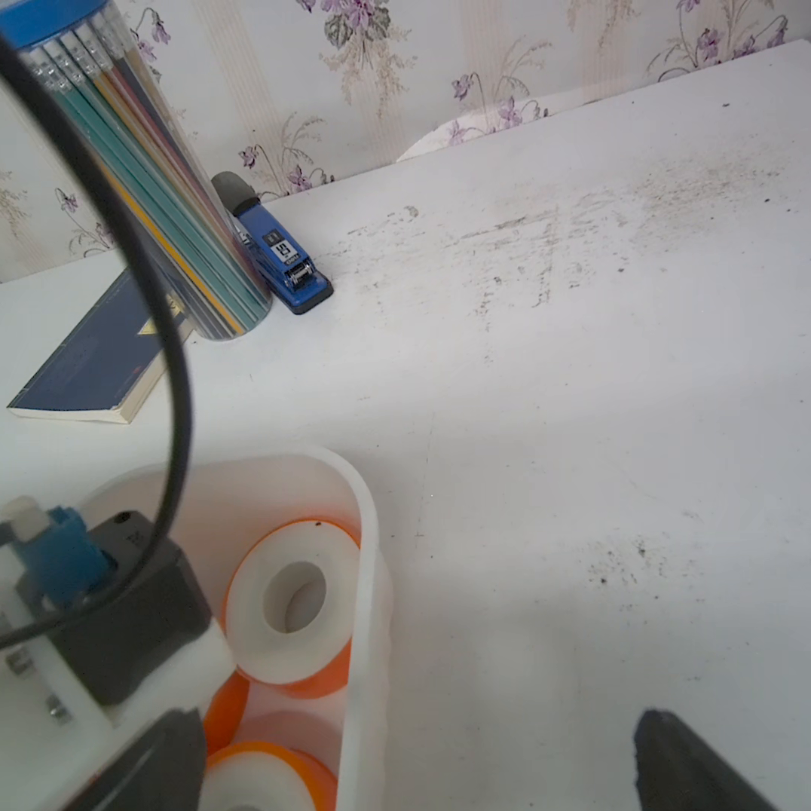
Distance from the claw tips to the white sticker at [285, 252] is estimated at 354 millimetres.
